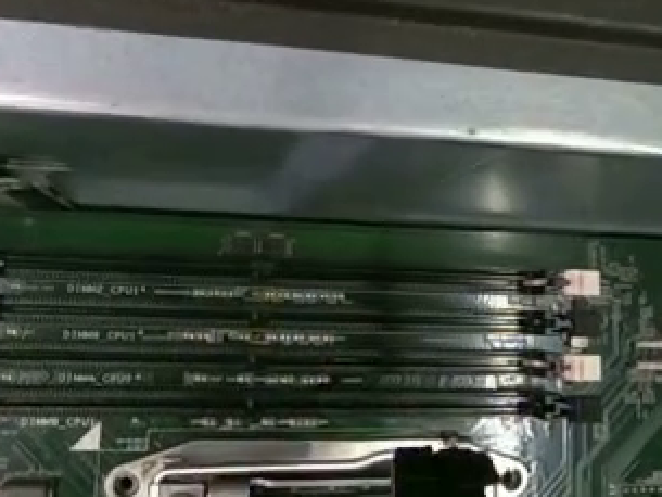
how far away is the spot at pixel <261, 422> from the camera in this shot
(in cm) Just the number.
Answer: 21.2
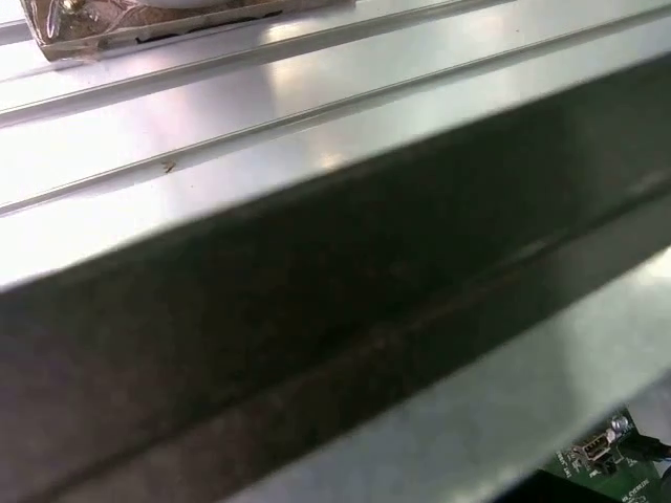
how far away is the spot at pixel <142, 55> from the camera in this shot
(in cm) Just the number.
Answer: 19.8
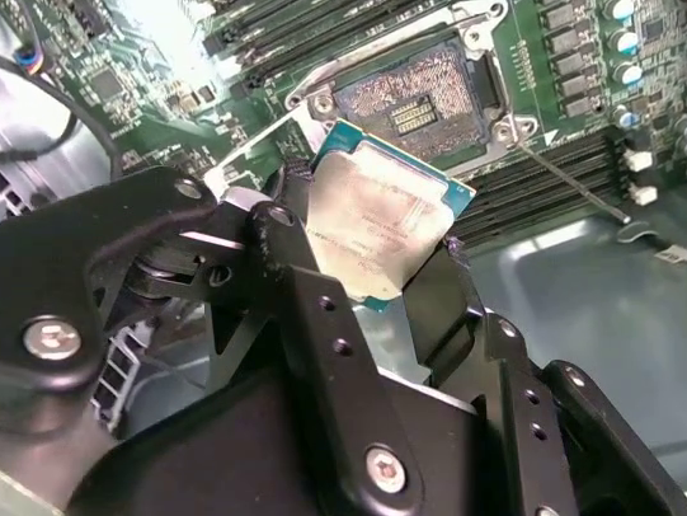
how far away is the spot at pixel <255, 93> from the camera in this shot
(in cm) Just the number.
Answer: 22.9
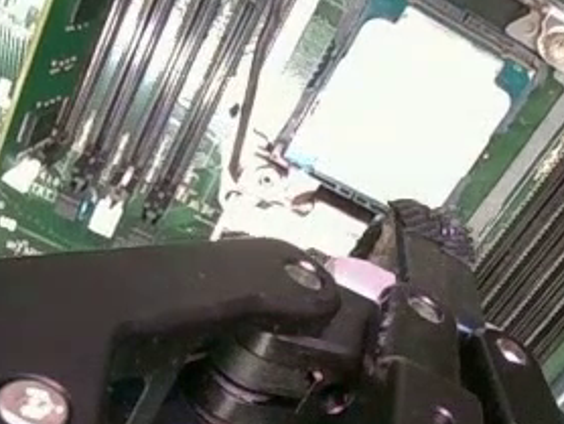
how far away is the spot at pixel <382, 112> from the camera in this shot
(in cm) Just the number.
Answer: 20.9
